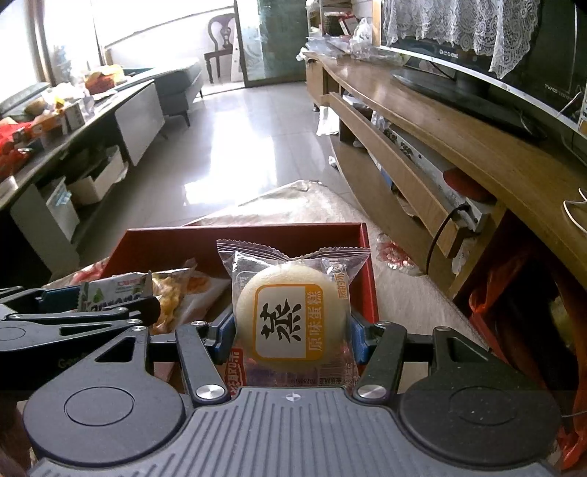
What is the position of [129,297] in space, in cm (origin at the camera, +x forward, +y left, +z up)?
(15.7, 11.0, -3.3)

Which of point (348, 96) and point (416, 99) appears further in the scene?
point (348, 96)

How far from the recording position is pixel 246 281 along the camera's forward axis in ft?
0.419

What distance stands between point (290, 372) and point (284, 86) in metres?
2.506

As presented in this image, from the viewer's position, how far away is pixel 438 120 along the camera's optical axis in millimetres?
358

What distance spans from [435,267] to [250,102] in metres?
1.812

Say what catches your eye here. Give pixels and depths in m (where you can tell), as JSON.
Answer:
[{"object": "glossy tiled floor", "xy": [249, 146], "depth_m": 1.207}, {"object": "cluttered grey sideboard", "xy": [91, 113], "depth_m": 0.753}, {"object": "red box", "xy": [240, 235]}, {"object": "wooden TV cabinet", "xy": [458, 146], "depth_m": 0.287}, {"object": "wafer packet", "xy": [113, 291], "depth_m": 0.159}, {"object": "yellow snack bag", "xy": [172, 297], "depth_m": 0.234}]

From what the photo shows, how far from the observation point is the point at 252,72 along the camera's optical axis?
2.148 meters

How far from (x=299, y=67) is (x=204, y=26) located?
5.057ft

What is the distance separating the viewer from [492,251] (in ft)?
0.979

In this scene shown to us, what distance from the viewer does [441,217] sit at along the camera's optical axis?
1.045ft

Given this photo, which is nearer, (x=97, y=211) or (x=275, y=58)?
(x=97, y=211)

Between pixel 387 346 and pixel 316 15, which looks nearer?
pixel 387 346

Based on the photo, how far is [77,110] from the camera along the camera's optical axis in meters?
0.599

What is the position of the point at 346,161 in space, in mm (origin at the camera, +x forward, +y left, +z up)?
(778, -158, 255)

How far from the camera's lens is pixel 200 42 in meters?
2.531

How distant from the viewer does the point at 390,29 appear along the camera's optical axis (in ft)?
1.944

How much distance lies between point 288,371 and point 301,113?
164.4 cm
